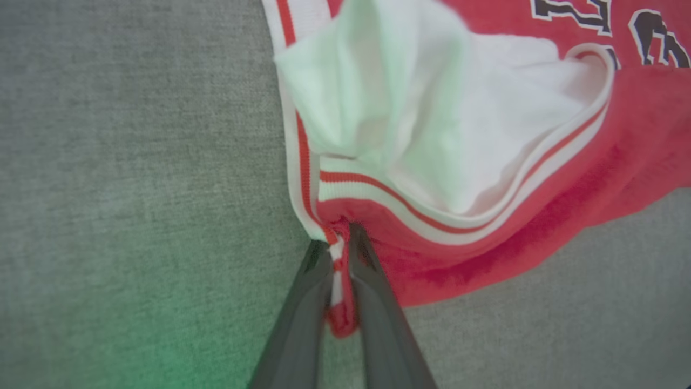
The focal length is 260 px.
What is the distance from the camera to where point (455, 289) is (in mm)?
104

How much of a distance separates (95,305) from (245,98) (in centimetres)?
7.8

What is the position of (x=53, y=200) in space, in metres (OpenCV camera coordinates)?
(-0.084, -0.002, 0.071)

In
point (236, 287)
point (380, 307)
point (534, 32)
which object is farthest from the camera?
point (534, 32)

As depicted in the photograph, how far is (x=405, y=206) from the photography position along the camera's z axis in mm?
81

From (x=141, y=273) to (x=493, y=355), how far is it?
0.483ft

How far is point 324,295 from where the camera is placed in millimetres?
71

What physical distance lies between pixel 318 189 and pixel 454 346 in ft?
0.30

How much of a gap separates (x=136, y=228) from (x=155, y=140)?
27 millimetres

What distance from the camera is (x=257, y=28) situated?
8.9 centimetres

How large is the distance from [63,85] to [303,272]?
89 mm

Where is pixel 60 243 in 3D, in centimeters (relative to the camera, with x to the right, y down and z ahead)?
(-8.2, 1.1, 7.1)

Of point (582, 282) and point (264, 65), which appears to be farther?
point (582, 282)

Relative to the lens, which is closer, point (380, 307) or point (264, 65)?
point (380, 307)

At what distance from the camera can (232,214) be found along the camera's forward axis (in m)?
0.09

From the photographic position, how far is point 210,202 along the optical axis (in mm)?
83

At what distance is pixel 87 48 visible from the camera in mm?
74

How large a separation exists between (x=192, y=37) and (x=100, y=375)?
109mm

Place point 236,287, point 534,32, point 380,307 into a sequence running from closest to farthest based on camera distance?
point 380,307
point 236,287
point 534,32

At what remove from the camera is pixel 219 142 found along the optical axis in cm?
8.4

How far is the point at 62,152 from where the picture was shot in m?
0.07

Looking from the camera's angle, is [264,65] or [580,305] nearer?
[264,65]

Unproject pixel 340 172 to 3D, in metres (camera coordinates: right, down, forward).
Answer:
(-0.002, -0.011, 0.083)
